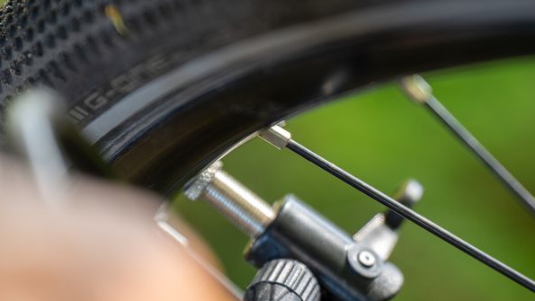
Range to the valve stem (centimetres)? Its depth is about 53.6 cm.
